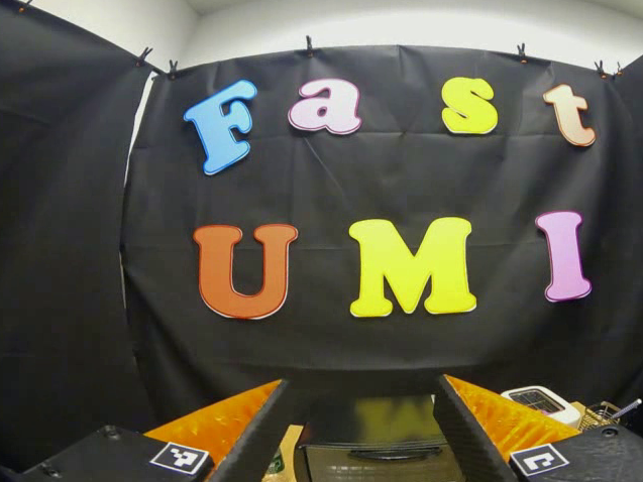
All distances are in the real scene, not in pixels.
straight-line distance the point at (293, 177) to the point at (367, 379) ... 25.1 inches
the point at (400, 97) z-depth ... 33.3 inches
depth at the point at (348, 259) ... 31.9 inches
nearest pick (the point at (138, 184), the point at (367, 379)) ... the point at (367, 379)
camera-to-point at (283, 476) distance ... 17.6 inches
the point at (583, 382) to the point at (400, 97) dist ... 45.2 inches
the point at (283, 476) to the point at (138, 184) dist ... 37.6 inches
